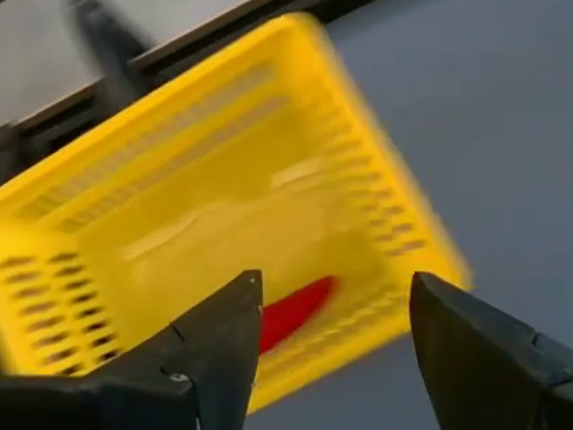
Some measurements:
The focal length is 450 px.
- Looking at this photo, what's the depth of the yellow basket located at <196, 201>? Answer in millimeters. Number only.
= 214
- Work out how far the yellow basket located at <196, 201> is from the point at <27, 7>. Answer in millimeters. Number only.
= 1562
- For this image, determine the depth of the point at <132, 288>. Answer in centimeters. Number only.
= 21.6
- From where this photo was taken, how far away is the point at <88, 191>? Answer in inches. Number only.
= 7.5
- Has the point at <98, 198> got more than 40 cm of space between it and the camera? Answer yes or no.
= No
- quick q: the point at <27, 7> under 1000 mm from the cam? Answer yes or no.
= No
